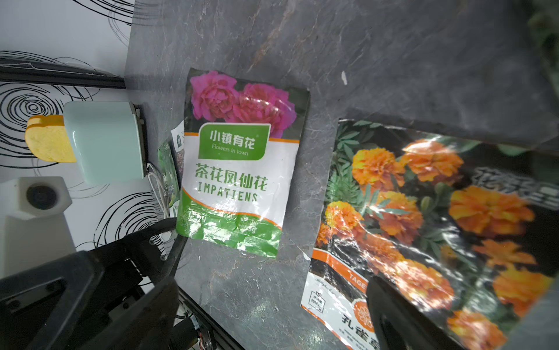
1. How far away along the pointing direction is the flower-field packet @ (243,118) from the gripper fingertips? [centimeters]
10.3
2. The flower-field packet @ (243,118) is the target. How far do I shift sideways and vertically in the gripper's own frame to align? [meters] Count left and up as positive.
(+0.027, +0.054)
